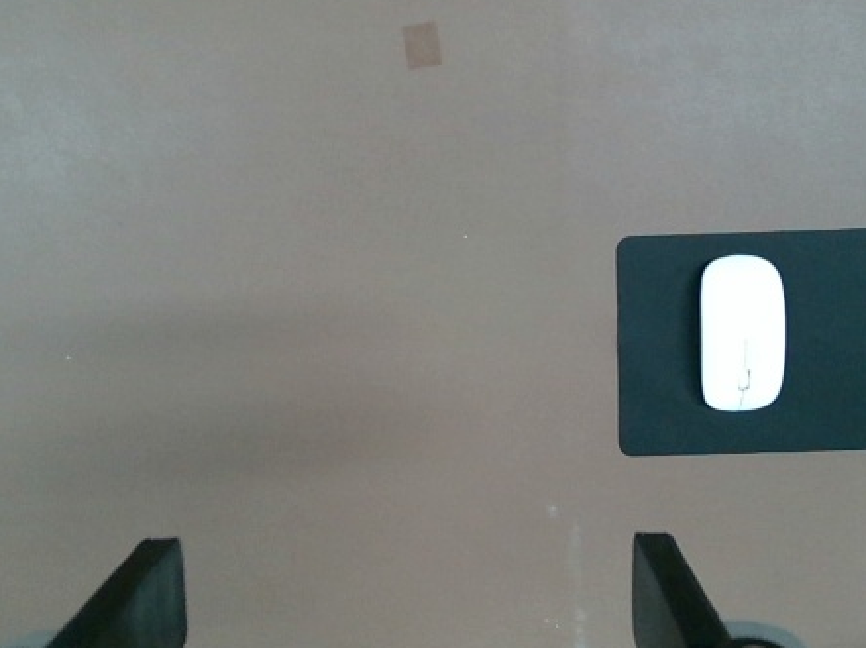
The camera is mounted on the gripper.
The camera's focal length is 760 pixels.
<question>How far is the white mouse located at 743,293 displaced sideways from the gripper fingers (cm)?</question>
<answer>20.9 cm right, roughly.</answer>
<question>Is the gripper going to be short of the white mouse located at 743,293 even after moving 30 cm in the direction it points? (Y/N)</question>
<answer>Y.</answer>
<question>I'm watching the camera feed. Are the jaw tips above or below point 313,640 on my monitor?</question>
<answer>In the photo, the jaw tips are above point 313,640.</answer>
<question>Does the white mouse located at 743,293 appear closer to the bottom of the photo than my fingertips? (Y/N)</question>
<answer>N.</answer>
